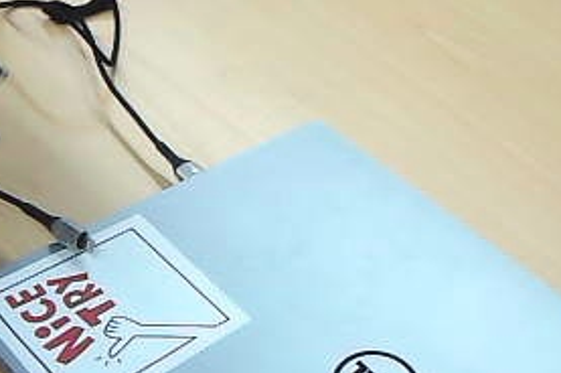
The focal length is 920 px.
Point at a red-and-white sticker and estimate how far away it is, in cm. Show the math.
Location: (98, 323)
Edge pixels: (19, 361), (191, 262)
Size in pixels = sqrt((191 - 19)^2 + (361 - 262)^2) = 198 px
Actual size ≈ 9.0 cm
Distance = focal length * actual size / size in pixels = 920 * 9.0 / 198 = 41.8 cm
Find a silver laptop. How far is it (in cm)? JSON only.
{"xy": [286, 343], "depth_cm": 41.8}
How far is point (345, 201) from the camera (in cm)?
49.5
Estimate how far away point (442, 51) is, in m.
0.668
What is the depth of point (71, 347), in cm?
39.9
